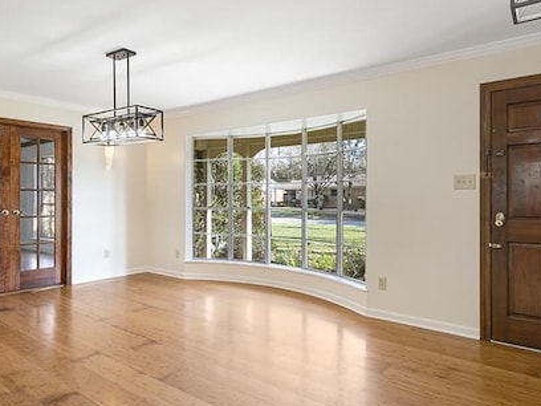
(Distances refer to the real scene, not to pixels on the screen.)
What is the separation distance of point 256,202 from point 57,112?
3.00 metres

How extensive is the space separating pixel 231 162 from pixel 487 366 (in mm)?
4190

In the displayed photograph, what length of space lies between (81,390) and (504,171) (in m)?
3.55

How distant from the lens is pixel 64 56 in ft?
12.4

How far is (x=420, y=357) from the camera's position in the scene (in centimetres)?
315

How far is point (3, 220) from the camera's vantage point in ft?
17.5

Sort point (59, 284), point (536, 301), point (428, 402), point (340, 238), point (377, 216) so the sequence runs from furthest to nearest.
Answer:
point (59, 284), point (340, 238), point (377, 216), point (536, 301), point (428, 402)

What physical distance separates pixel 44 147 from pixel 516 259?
5793mm

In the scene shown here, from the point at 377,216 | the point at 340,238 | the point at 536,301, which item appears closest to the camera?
the point at 536,301

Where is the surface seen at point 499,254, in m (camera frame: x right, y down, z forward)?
(1.94, 0.43, 3.37)

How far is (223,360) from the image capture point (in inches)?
125

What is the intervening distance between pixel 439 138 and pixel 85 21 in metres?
3.08

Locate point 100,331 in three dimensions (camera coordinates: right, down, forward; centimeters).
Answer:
(-156, 117, 392)

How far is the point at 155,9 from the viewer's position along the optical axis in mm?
2795

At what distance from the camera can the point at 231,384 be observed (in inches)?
110

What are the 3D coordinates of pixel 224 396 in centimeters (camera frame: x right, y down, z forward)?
(-28, 120, 264)

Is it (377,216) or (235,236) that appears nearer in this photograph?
(377,216)

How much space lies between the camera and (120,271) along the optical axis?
6.51 metres

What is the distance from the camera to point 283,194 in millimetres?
5600

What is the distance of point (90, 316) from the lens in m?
4.38

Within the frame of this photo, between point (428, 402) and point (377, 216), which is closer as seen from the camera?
point (428, 402)

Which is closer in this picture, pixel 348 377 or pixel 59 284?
pixel 348 377

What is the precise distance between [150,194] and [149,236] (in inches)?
27.1
